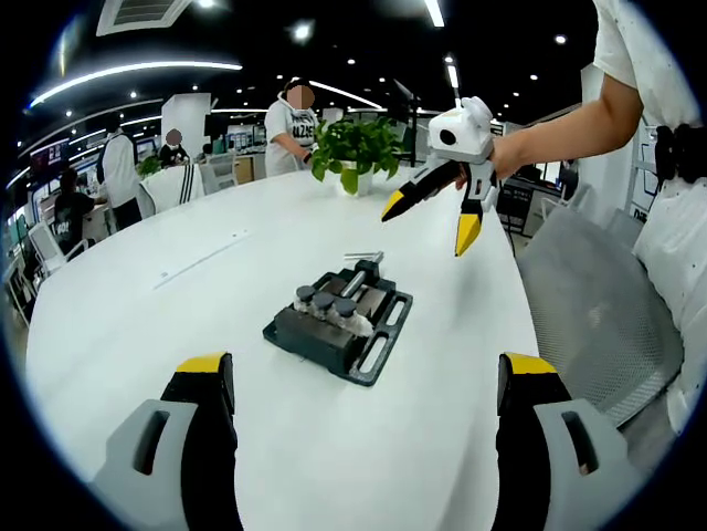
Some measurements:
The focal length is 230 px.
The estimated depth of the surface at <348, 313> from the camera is 21.3cm.
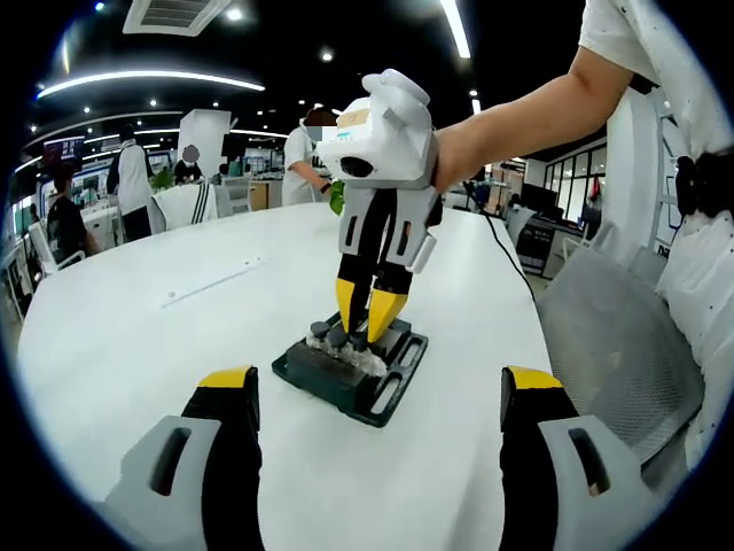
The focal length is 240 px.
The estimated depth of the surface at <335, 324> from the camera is 32.0cm.
